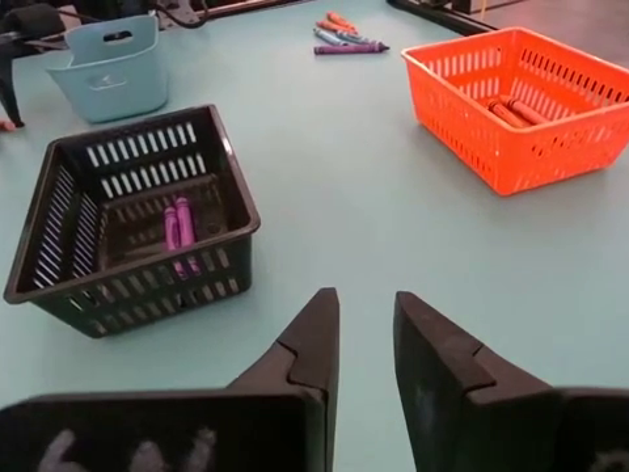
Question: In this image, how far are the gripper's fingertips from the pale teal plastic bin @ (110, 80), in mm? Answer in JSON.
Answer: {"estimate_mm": 396}

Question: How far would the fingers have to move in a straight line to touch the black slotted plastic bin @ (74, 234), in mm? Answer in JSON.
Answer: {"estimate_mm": 217}

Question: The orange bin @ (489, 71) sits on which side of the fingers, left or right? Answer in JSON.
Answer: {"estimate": "right"}

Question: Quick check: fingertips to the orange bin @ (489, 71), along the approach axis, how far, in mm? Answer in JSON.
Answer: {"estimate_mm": 298}

